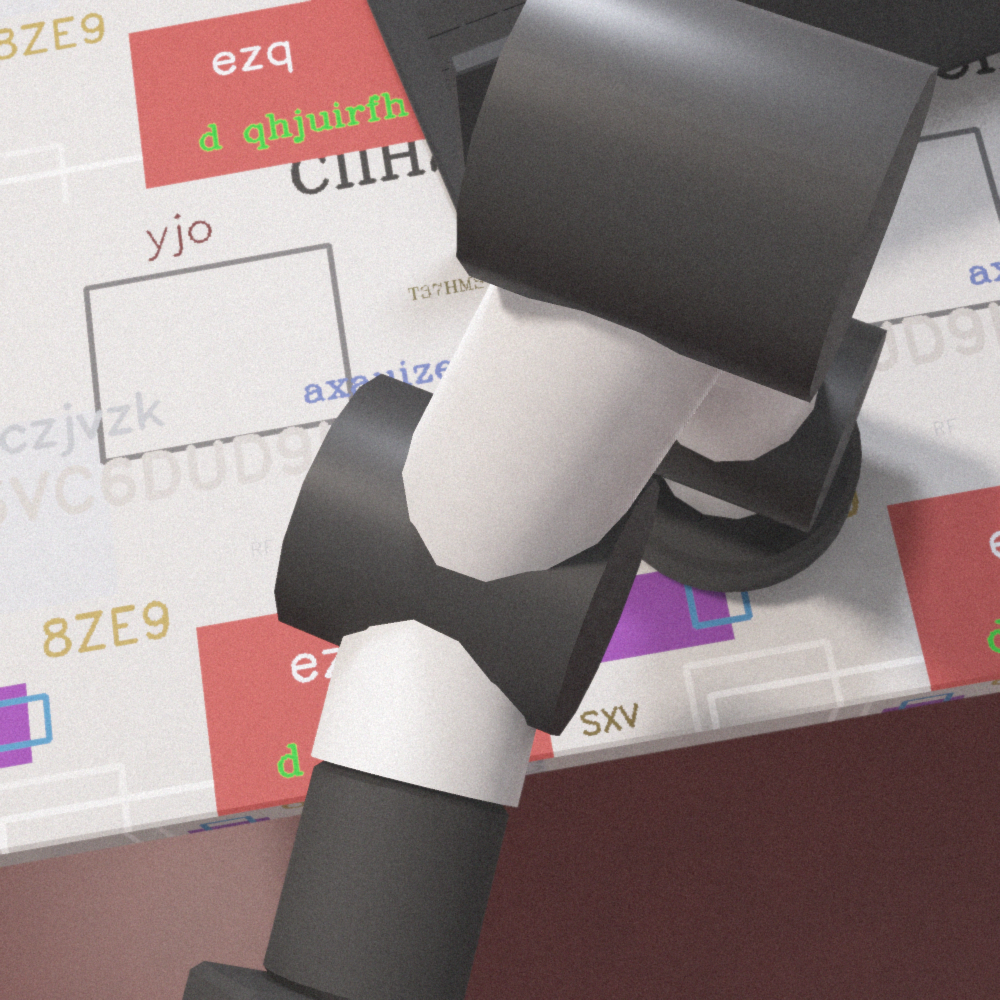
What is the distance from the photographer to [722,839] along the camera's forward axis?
1523 millimetres

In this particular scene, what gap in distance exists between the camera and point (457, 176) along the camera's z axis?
882 mm

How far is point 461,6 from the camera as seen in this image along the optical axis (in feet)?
2.985

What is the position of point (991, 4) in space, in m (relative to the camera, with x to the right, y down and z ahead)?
(0.211, -0.213, 0.831)

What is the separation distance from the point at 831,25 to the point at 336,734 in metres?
0.390

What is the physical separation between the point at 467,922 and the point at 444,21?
49.4 centimetres

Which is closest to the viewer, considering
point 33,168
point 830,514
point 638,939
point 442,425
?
point 442,425

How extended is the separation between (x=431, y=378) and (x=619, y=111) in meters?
0.441

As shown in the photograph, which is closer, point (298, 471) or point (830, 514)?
point (830, 514)

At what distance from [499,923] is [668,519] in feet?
2.589

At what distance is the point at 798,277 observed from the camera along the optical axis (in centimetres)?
42.4

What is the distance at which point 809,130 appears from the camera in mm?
421

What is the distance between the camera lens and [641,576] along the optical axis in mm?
827

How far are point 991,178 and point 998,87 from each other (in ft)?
0.155

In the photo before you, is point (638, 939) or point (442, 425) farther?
point (638, 939)

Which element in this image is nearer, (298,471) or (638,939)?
(298,471)

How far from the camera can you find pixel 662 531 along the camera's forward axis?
31.33 inches

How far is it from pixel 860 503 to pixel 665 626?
100 millimetres

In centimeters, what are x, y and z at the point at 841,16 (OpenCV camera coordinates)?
(13.8, -19.5, 77.9)

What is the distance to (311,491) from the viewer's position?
21.74 inches

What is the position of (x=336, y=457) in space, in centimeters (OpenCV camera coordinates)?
(-4.7, -1.2, 55.4)

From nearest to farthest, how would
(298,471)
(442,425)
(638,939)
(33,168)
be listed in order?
(442,425) < (298,471) < (33,168) < (638,939)

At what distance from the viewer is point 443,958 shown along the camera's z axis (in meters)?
0.549
